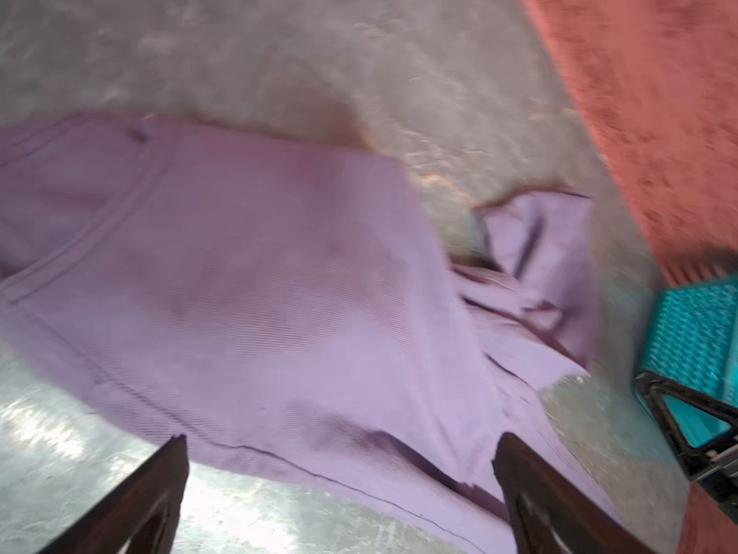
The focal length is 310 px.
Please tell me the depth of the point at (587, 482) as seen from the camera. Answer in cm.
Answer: ~46.4cm
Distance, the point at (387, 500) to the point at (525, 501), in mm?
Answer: ~225mm
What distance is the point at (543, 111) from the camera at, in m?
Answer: ~0.423m
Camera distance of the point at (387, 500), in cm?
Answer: ~27.1cm
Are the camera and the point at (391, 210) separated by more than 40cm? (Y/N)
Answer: N
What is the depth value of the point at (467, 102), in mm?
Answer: ~350mm
